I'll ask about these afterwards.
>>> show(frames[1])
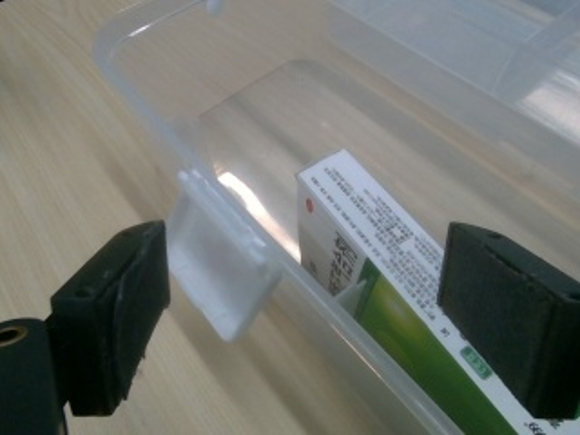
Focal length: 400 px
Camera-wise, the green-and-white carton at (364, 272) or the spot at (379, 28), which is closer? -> green-and-white carton at (364, 272)
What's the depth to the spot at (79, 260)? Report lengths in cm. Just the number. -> 27.0
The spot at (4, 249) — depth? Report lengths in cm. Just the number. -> 27.5
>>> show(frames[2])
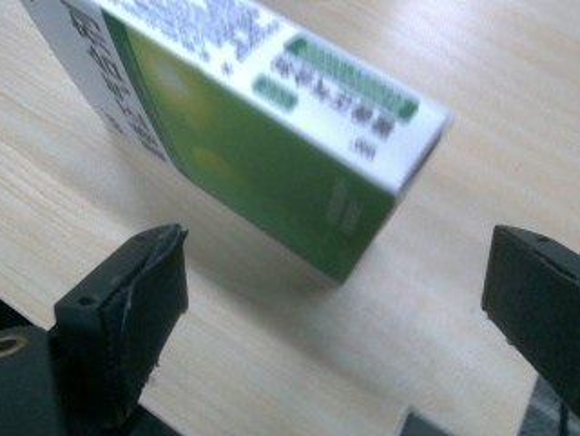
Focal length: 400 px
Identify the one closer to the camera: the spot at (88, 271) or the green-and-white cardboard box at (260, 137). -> green-and-white cardboard box at (260, 137)
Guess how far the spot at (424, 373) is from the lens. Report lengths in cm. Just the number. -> 16.4
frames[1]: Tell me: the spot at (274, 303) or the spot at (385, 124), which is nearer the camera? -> spot at (274, 303)
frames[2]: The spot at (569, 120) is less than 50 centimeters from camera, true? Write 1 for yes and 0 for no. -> 1
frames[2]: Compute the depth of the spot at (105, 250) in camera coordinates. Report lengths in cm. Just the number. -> 17.9
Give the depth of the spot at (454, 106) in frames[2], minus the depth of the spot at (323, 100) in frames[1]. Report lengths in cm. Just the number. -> -12.6
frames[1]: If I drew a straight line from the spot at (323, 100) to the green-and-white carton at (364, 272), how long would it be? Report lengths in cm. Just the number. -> 21.0
